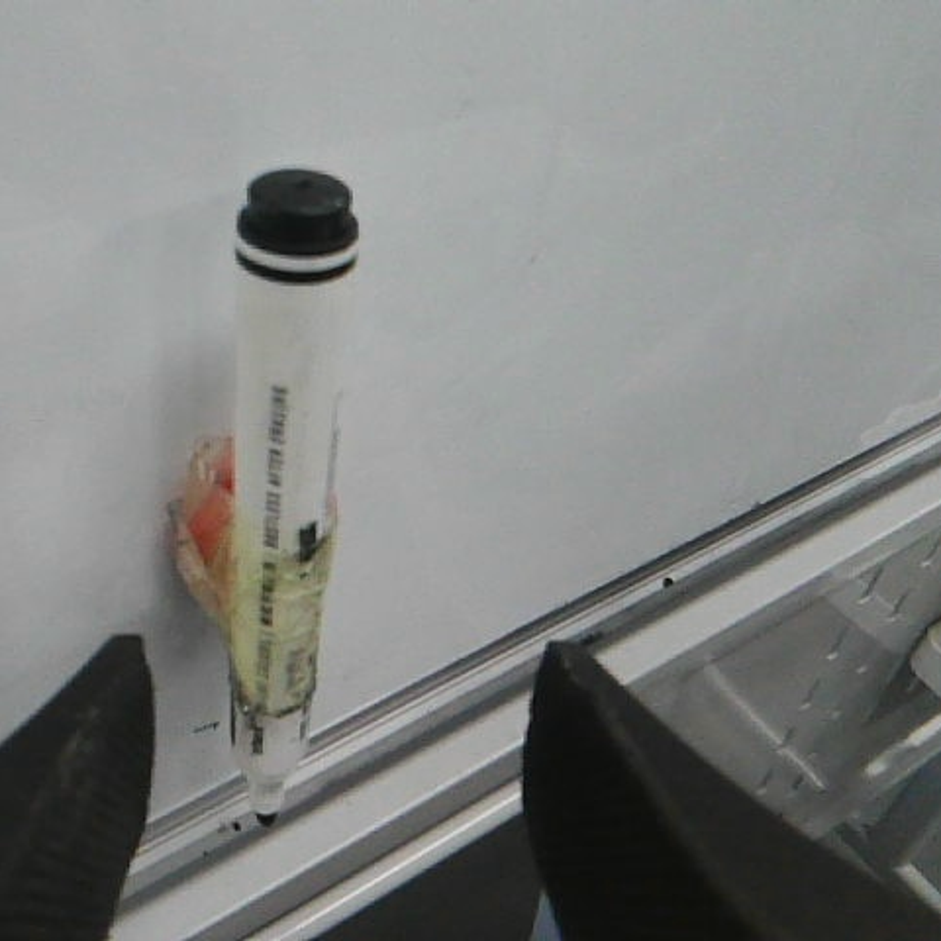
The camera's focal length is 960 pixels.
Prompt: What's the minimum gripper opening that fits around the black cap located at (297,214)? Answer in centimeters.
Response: 1.3 centimeters

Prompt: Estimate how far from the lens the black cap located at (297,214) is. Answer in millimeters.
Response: 114 millimeters

